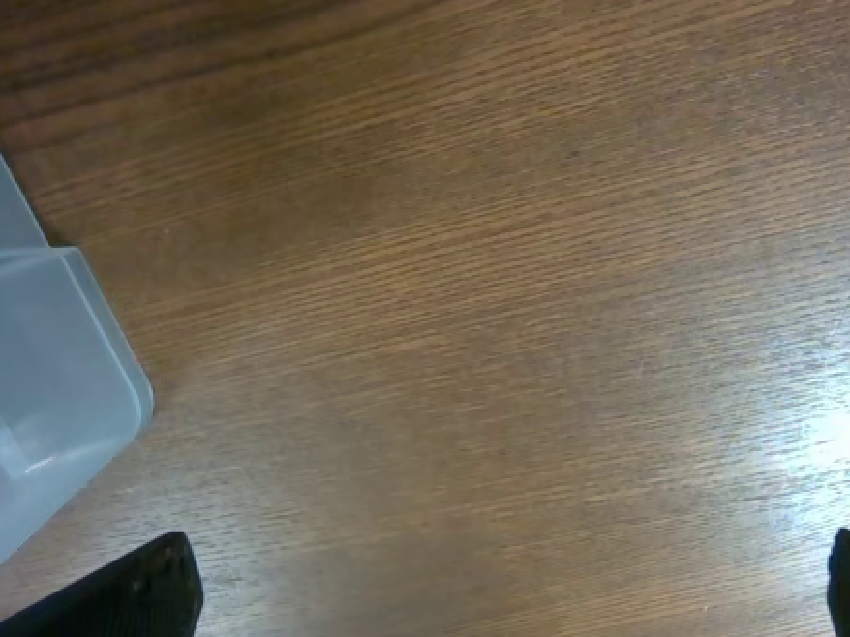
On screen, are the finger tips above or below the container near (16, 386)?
below
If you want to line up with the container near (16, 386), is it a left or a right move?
left
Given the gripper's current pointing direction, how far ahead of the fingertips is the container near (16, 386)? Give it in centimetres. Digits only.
13.5
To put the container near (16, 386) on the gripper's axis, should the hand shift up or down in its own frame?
down
